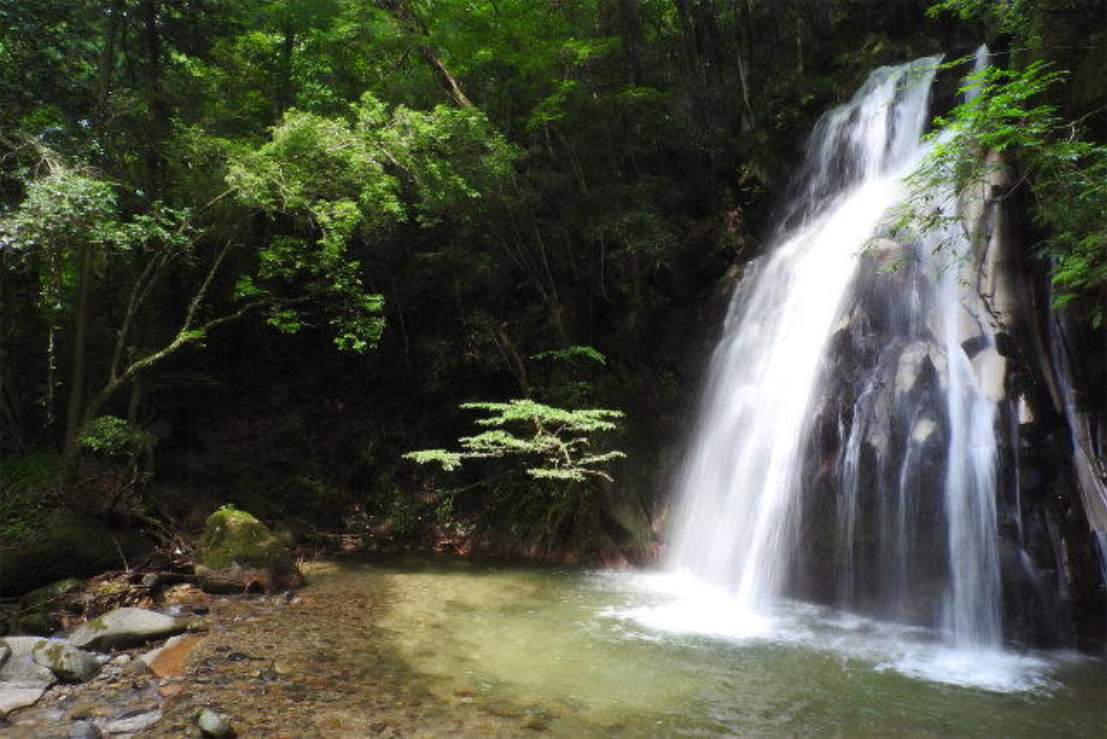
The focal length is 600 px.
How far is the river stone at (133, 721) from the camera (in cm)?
379.5
